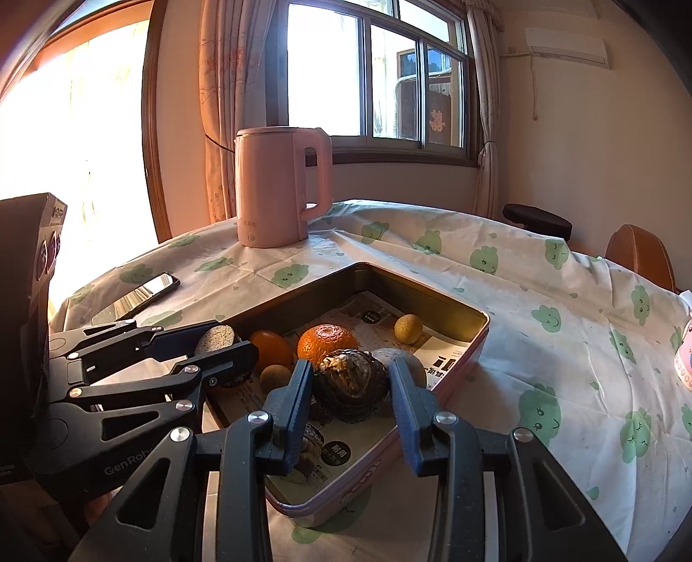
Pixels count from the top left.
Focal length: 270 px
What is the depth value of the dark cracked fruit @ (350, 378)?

That's 4.3 inches.

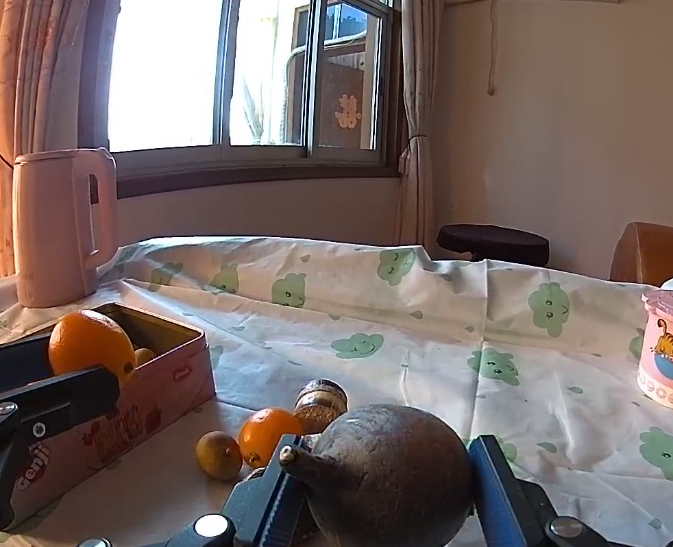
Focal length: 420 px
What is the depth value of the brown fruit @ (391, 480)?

That's 3.5 inches.

